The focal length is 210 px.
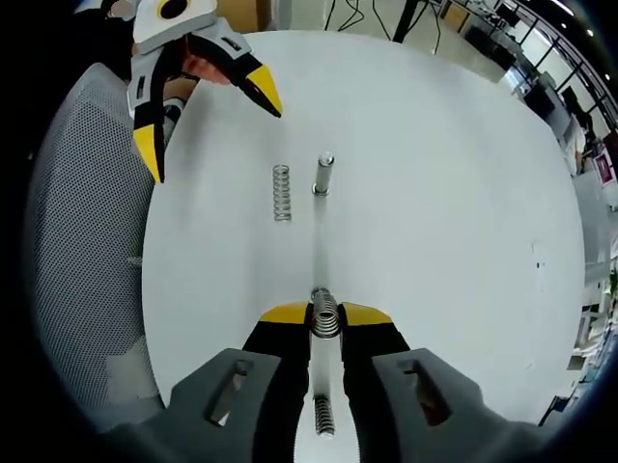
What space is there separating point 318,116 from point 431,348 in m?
0.30

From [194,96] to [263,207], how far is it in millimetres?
240

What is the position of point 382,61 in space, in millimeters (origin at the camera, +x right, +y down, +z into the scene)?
(127, -312, 288)

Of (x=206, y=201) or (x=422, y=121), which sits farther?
(x=422, y=121)

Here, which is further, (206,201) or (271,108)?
(206,201)

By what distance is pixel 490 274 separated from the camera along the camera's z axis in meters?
0.19

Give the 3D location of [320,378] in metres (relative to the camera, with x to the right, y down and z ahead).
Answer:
(0.003, 0.144, 0.149)

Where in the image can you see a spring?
(325, 313)

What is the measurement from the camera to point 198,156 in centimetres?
20.6

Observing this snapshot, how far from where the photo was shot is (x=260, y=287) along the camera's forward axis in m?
0.17

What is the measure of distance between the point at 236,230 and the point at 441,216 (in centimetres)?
22.6

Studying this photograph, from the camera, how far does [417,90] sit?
0.896ft

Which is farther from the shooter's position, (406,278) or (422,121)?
(422,121)

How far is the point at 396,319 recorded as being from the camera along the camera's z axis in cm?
17.2

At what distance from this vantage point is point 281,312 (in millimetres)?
99

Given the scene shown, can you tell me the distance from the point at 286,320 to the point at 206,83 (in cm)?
36.7

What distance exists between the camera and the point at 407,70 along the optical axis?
286 mm

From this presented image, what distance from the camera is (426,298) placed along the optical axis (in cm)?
18.0
